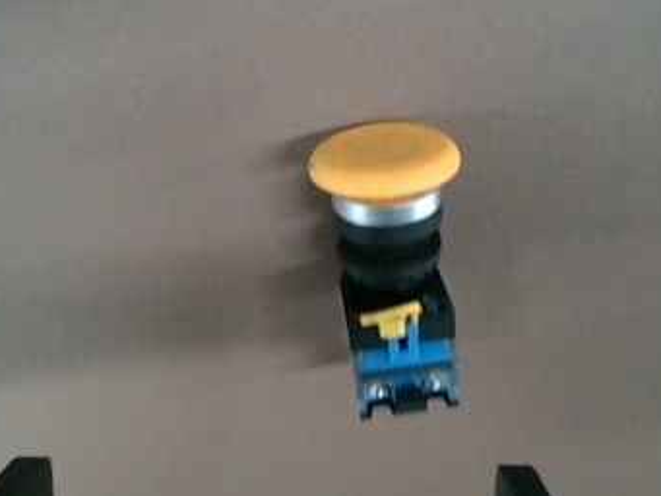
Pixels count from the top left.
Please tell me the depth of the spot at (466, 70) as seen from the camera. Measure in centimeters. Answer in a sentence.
In this image, the depth of the spot at (466, 70) is roughly 20.1 centimeters.
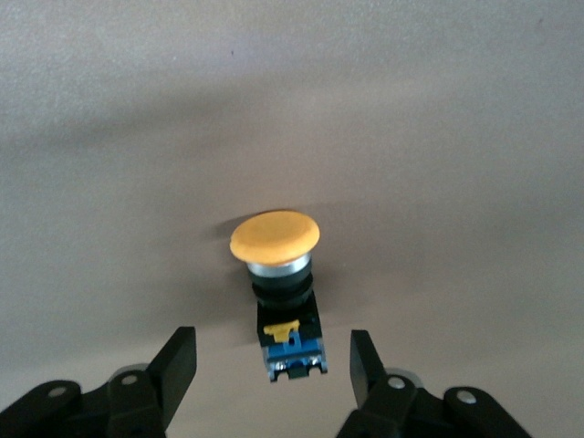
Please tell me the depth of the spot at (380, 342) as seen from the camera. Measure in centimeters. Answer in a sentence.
In this image, the depth of the spot at (380, 342) is roughly 21.1 centimeters.
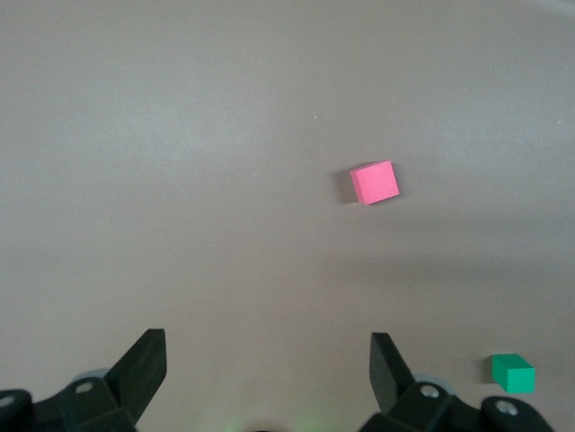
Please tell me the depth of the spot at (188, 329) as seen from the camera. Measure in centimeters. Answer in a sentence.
In this image, the depth of the spot at (188, 329) is roughly 68.0 centimeters.
